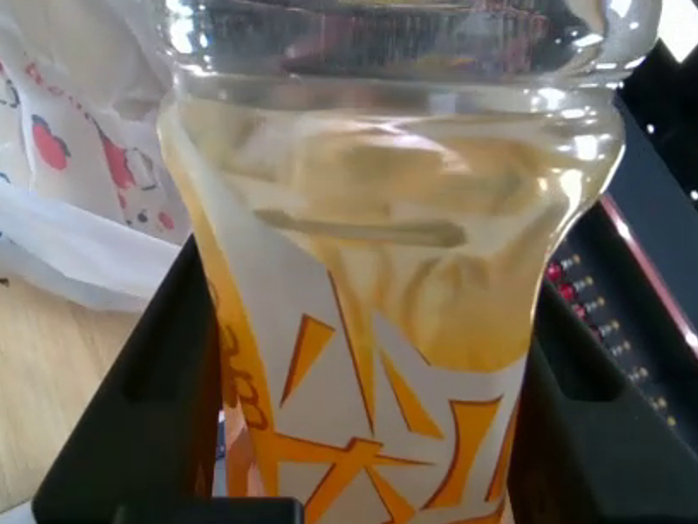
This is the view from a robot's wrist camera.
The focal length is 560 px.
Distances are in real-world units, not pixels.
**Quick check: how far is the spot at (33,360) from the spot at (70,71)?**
Approximately 23.8 centimeters.

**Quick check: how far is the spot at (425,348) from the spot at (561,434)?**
Roughly 2.1 centimeters in a straight line.

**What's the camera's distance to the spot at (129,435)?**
I'd estimate 7.1 centimeters.

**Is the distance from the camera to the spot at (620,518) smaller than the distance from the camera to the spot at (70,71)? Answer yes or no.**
Yes

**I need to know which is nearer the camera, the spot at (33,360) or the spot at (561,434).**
I'd say the spot at (561,434).

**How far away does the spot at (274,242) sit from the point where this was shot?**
About 7.8 centimeters.

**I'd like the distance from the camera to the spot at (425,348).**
Around 8.1 centimeters.

